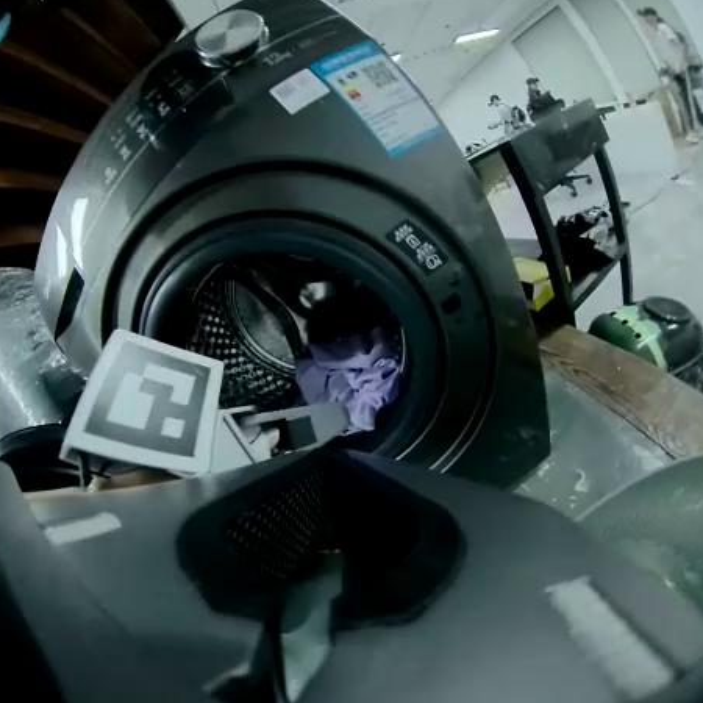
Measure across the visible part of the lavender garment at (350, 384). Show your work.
Real span ≈ 15.1 cm
Opposite edges: (340, 339), (360, 430)
Span in the image = √((360 − 340)² + (430 − 339)²) = 93 px
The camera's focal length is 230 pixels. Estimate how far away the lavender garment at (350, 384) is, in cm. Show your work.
Depth = focal length × real span / span in the image = 230 × 15.1 / 93 = 37.3 cm
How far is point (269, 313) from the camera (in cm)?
69.7
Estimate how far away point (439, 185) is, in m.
0.165
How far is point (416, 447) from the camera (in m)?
0.294
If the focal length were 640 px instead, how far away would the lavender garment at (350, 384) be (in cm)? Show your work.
Depth = focal length × real span / span in the image = 640 × 15.1 / 93 = 103.9 cm
